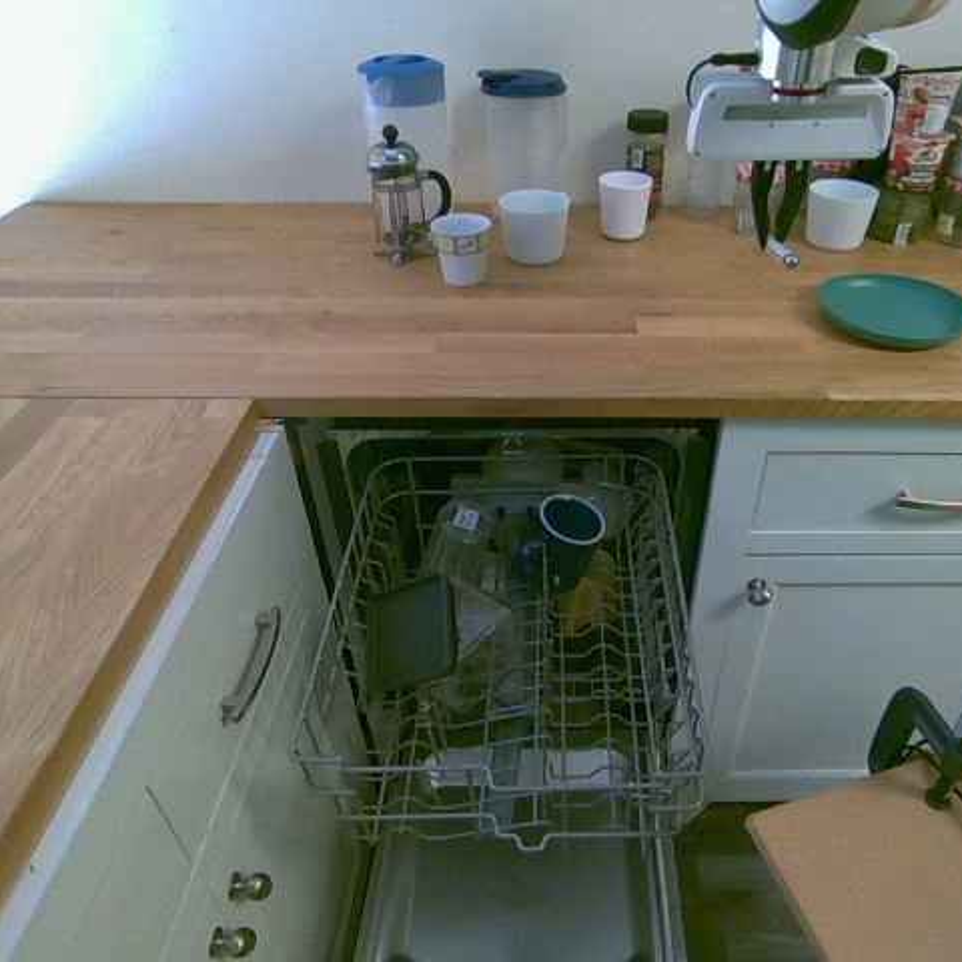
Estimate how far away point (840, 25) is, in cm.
60.7
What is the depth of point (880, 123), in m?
0.779
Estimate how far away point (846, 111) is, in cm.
77.7
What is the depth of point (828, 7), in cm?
58.6
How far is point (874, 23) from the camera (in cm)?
62.7
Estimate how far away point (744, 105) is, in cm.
77.3
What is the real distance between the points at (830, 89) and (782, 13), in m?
0.179
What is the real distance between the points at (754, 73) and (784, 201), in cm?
13.4
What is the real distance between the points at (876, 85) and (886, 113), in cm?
3.2
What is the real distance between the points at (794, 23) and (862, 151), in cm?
23.3
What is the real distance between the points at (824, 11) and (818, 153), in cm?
22.3
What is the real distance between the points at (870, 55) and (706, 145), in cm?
16.3
